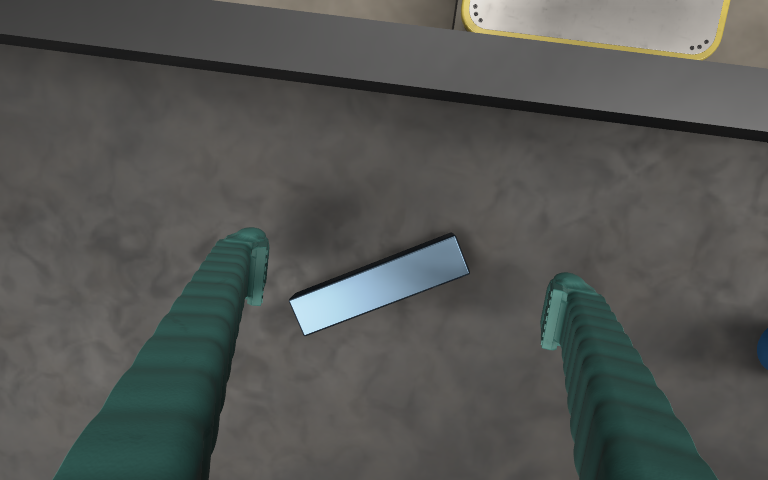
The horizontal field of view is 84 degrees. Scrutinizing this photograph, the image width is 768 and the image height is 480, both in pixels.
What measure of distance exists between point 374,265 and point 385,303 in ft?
0.101

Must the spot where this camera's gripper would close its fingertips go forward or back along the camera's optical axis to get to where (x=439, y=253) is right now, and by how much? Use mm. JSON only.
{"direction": "forward", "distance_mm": 22}

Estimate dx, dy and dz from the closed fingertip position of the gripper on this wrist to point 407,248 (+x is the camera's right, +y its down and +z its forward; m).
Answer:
(0.005, -0.023, 0.045)

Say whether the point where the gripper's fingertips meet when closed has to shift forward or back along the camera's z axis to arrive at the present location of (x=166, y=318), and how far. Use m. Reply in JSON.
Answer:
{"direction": "back", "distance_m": 0.165}

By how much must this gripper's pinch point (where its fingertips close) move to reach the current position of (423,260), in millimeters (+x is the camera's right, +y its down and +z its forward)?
(16, -14, 23)

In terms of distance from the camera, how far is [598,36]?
0.848m

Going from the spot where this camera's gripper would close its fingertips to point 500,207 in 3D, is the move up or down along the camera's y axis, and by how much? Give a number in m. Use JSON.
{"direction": "up", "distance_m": 0.056}

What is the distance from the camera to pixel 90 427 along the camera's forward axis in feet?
0.264

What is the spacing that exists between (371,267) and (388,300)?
0.095 feet

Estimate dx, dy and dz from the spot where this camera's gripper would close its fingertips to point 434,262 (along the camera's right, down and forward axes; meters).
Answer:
(0.024, -0.013, 0.023)

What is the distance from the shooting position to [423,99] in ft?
1.084

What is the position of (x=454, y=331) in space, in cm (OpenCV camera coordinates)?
(5.8, 7.6, 35.3)

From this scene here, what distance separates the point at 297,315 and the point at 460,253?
0.445 feet

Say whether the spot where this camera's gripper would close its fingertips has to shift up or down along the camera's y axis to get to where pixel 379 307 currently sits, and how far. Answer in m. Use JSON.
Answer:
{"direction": "down", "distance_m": 0.023}

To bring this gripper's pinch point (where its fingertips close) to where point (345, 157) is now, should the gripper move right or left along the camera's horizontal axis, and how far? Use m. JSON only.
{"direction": "left", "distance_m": 0.045}

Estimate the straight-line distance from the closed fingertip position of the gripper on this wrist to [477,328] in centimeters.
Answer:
9.1

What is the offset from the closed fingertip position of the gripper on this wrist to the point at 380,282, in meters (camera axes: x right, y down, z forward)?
(-0.017, 0.003, 0.027)

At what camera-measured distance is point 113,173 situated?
350 mm

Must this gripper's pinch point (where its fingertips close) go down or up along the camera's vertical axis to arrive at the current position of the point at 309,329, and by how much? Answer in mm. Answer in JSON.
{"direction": "down", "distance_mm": 41}

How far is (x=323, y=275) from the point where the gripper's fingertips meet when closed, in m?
0.082
